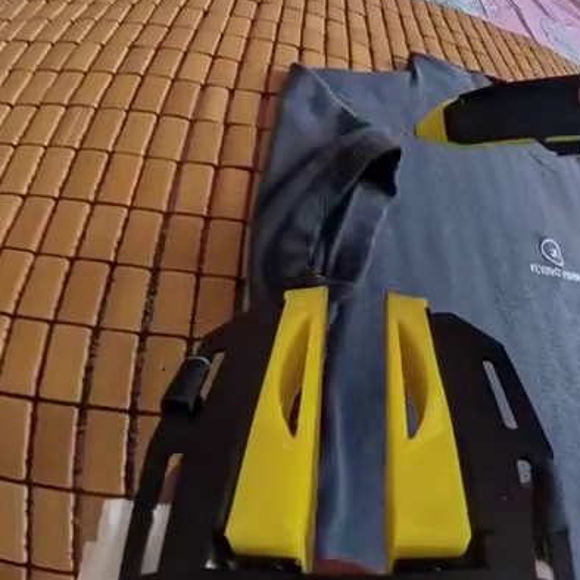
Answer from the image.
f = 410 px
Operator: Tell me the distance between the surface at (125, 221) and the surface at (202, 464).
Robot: 19.6 centimetres
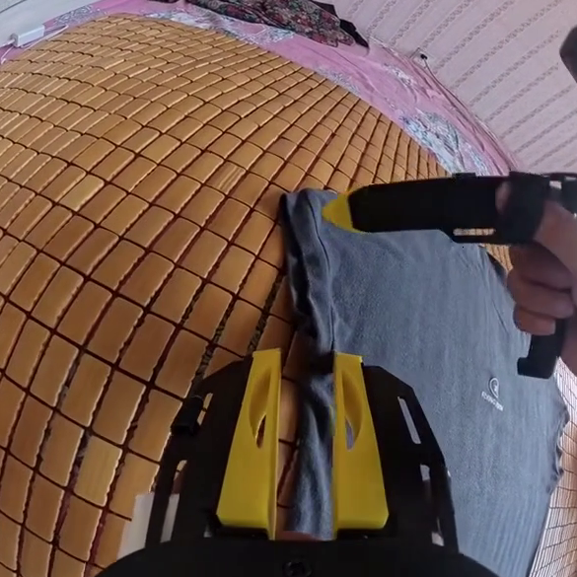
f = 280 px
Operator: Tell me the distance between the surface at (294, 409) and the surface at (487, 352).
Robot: 27.7 centimetres
